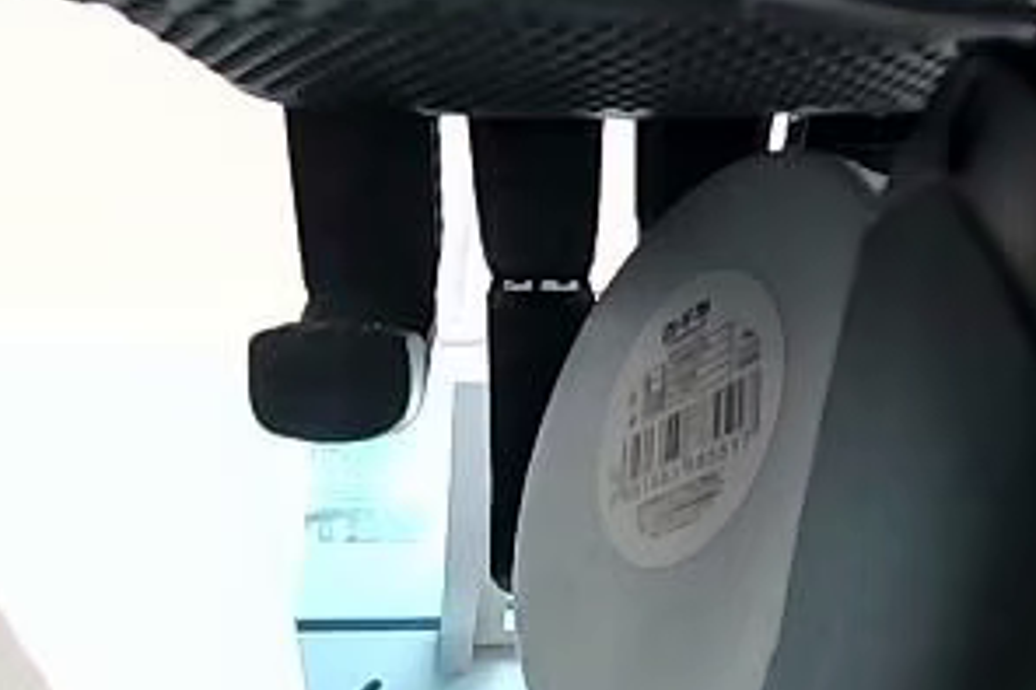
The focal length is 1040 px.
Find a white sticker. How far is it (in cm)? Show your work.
Position in the image: (701, 383)
Endpoints: (638, 561), (744, 276)
Apparent span = √((744 - 638)² + (561 - 276)²) = 304 px
Real span ≈ 2.9 cm
Distance from the camera = focal length · real span / apparent span = 1040 · 2.9 / 304 = 9.9 cm
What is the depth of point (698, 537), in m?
0.095
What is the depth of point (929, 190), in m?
0.055
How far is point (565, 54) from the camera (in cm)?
7.6
